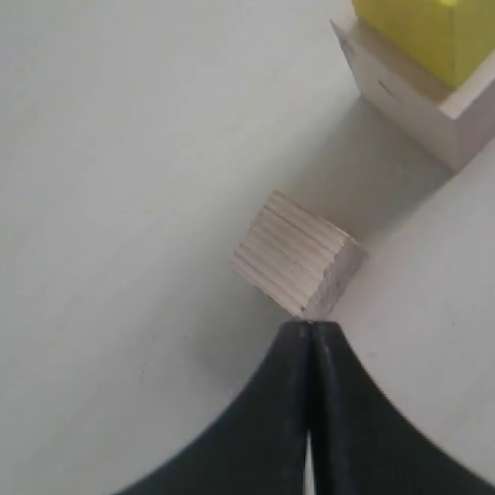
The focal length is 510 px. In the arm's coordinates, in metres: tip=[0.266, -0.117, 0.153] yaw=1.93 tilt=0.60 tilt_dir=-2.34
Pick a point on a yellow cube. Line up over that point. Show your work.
Yellow cube: pixel (450, 36)
Where the gripper would land: (399, 334)
Error right in the image ≈ 0.034 m
Error up in the image ≈ 0.108 m
Image right, in the arm's axes = (cos(yaw), sin(yaw)) = (cos(1.93), sin(1.93)) = (-0.352, 0.936)
Image up, in the arm's axes = (-sin(yaw), cos(yaw)) = (-0.936, -0.352)
Move = error right · image right + error up · image up = 0.034 · (-0.352, 0.936) + 0.108 · (-0.936, -0.352) = (-0.113, -0.006) m
Goal = tip + move = (0.266, -0.117) + (-0.113, -0.006) = (0.153, -0.123) m
Distance to move = √((-0.113)² + (-0.006)²) = 0.113 m
Lined up already (within 0.02 m)? 0.113 ≥ 0.02, so no
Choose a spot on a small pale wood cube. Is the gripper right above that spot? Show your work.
Small pale wood cube: pixel (294, 255)
Where the gripper would land: (399, 334)
Error right in the image ≈ -0.047 m
Error up in the image ≈ 0.040 m
Image right, in the arm's axes = (cos(yaw), sin(yaw)) = (cos(1.93), sin(1.93)) = (-0.352, 0.936)
Image up, in the arm's axes = (-sin(yaw), cos(yaw)) = (-0.936, -0.352)
Move = error right · image right + error up · image up = -0.047 · (-0.352, 0.936) + 0.040 · (-0.936, -0.352) = (-0.021, -0.058) m
Goal = tip + move = (0.266, -0.117) + (-0.021, -0.058) = (0.245, -0.175) m
Distance to move = √((-0.021)² + (-0.058)²) = 0.062 m
Lined up (within 0.02 m)? 0.062 ≥ 0.02, so no
